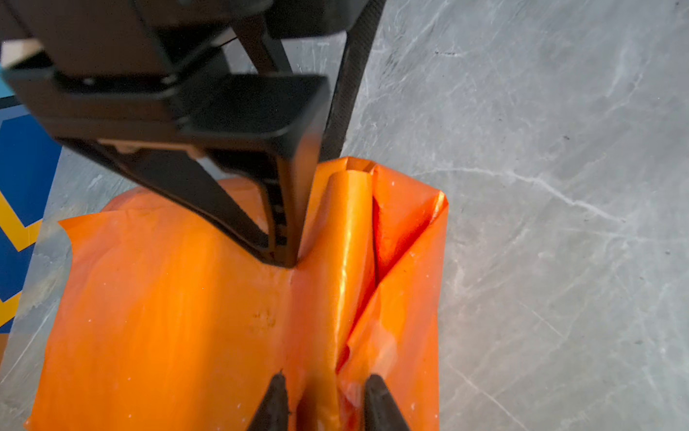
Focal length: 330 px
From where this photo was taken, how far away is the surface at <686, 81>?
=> Depth: 0.153 m.
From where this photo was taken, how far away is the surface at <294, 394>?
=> Depth: 0.092 m.
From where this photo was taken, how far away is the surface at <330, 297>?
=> Depth: 0.088 m.
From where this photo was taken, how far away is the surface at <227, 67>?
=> Depth: 0.065 m.
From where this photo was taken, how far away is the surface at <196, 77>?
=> Depth: 0.059 m.
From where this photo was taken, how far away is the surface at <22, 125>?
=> Depth: 0.381 m.
